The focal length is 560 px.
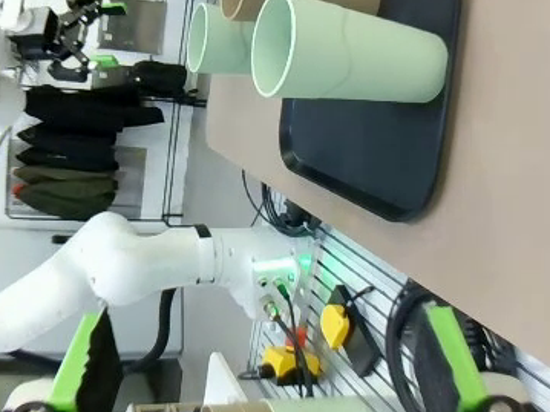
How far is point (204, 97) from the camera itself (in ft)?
13.70

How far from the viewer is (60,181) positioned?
12.336 ft

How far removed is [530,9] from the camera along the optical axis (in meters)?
0.38

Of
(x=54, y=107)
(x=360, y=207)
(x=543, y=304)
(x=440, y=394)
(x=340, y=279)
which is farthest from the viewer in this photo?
(x=54, y=107)

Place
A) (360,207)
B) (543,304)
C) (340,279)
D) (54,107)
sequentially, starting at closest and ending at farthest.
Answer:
(543,304), (360,207), (340,279), (54,107)

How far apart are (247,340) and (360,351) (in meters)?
2.42

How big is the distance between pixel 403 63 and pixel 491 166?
4.39 inches

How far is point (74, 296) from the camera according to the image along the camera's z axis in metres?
0.92

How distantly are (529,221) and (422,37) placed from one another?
184mm

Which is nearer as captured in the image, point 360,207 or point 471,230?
point 471,230

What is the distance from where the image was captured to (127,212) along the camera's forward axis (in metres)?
4.29

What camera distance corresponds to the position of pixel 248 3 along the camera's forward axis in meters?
0.51

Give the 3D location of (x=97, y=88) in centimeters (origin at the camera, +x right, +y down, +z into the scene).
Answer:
(-128.7, -84.4, 382.5)

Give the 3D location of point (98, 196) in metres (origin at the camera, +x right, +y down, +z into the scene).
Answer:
(-1.286, -0.057, 3.932)

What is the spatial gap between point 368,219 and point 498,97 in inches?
8.53

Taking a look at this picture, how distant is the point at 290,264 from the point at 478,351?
0.48m

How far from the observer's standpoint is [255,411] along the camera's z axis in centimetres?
76.5

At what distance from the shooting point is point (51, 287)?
35.47 inches

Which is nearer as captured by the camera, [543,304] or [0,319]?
[543,304]

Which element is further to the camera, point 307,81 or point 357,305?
point 357,305

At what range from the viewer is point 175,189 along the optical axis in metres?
4.40

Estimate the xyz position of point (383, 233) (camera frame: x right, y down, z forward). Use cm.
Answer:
(11.1, 2.9, 56.4)

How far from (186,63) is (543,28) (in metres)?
3.90
